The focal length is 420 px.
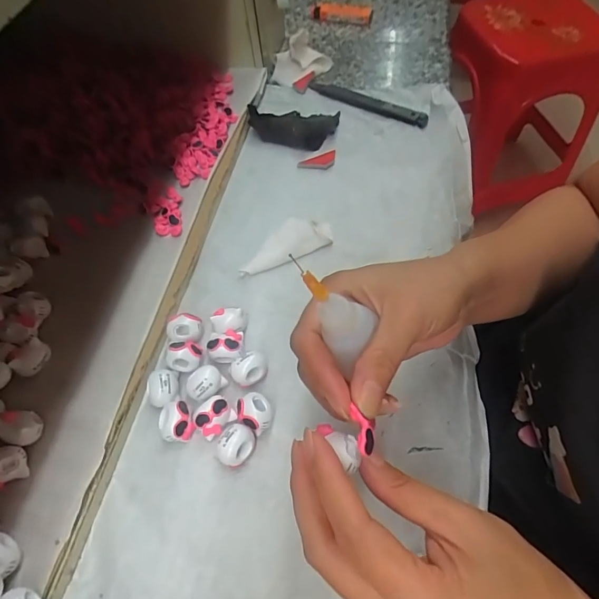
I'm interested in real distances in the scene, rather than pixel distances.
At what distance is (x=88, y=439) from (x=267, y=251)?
18.9 cm

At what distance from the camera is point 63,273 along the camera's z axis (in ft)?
1.143

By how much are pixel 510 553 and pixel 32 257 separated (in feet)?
1.246

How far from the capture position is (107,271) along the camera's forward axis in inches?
13.83

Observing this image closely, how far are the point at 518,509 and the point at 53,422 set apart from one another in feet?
1.058

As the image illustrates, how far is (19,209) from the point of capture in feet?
1.192

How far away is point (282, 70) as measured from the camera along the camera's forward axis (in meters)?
0.485

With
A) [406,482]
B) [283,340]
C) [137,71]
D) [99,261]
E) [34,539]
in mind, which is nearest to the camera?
[406,482]

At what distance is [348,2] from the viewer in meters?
0.611

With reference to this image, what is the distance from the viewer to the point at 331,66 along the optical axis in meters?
0.502

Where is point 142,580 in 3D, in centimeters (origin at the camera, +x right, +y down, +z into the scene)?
(-8.9, 15.9, 23.8)

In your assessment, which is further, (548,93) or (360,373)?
(548,93)

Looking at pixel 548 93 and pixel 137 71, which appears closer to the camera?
pixel 137 71

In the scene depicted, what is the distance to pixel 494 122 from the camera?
1.018 metres

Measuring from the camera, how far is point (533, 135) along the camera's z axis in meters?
1.552

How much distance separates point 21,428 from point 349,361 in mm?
210

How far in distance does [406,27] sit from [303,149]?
0.951 feet

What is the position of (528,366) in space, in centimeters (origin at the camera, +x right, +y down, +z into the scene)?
(15.1, 4.4, 27.8)

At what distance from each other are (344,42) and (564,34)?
0.800 m

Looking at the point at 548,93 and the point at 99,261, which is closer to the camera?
the point at 99,261

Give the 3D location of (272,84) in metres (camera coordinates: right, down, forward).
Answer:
(-0.031, -0.244, 0.480)

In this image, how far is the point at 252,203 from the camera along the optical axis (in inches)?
15.19

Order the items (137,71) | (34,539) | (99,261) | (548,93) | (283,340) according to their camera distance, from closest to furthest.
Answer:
(34,539), (283,340), (99,261), (137,71), (548,93)
